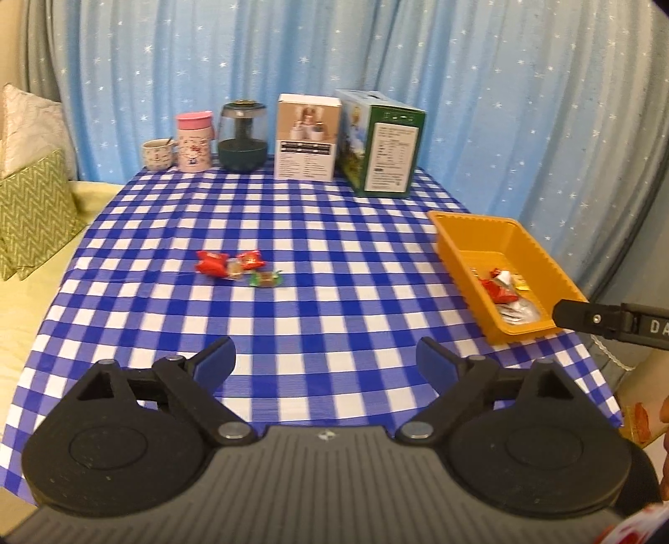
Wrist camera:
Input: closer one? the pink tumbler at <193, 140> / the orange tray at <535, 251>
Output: The orange tray
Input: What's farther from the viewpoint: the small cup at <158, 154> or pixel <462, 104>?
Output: Pixel <462, 104>
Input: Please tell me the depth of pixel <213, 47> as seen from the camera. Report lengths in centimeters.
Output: 74.5 cm
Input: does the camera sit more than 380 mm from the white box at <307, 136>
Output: Yes
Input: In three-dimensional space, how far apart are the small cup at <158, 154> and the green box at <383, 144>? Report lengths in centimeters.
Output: 52.1 cm
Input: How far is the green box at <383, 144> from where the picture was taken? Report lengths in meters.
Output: 0.584 m
